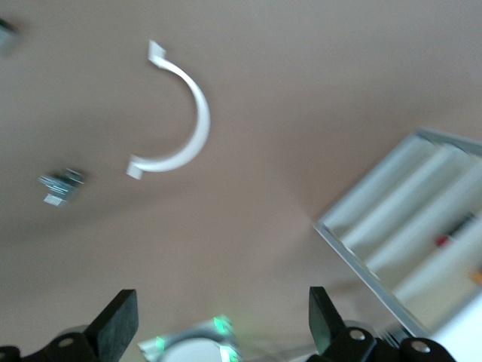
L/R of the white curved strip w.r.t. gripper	left
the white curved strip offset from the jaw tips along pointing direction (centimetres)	31.0
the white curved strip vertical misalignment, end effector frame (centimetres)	up: 7.0
